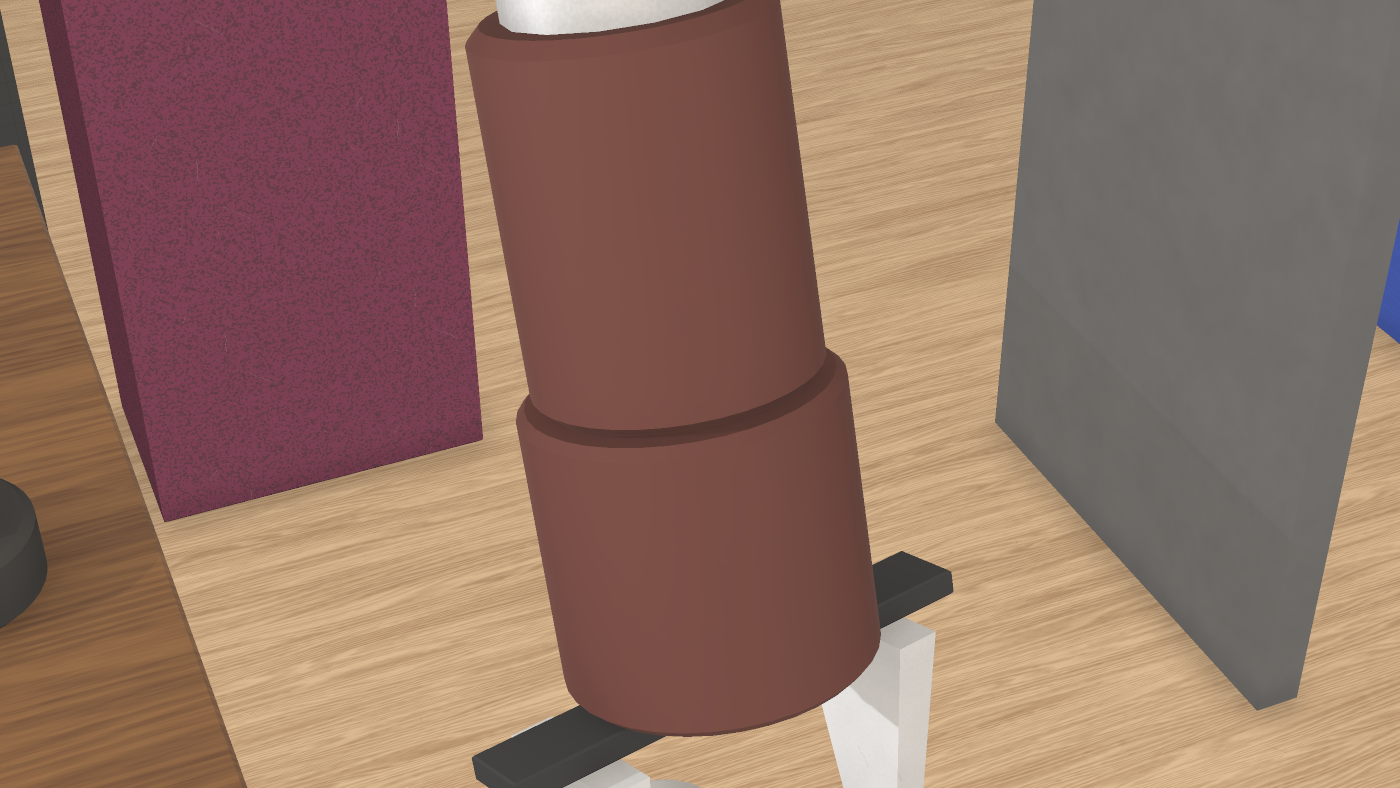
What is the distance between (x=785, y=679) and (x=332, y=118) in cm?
165.9

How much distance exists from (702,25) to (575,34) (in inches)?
0.90

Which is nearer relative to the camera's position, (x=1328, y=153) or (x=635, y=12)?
(x=635, y=12)

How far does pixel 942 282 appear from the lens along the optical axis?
2.542 meters

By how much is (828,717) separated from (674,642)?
0.288ft

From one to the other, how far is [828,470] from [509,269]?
73mm

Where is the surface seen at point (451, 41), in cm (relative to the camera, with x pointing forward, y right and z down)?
(305.0, -35.0, -49.7)

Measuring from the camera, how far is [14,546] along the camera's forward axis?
2.829ft

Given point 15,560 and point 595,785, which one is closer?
point 595,785

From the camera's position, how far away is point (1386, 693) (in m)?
1.982

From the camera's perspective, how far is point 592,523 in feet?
1.366

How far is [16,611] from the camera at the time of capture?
871mm

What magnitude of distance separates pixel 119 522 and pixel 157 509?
132.2 cm

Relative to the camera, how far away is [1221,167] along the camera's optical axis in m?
1.803

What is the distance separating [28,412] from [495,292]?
1548mm

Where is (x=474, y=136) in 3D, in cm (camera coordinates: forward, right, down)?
(283.0, -29.5, -33.7)

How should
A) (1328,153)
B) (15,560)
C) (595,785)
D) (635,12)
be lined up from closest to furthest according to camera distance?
1. (635,12)
2. (595,785)
3. (15,560)
4. (1328,153)

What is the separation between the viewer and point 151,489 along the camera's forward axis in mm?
2237

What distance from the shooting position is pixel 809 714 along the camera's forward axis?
196.6cm

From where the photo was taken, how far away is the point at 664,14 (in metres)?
0.388

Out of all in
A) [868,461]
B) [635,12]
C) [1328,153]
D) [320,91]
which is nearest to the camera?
[635,12]

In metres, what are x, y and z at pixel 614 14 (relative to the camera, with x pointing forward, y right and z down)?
(0.386, -0.015, -0.068)
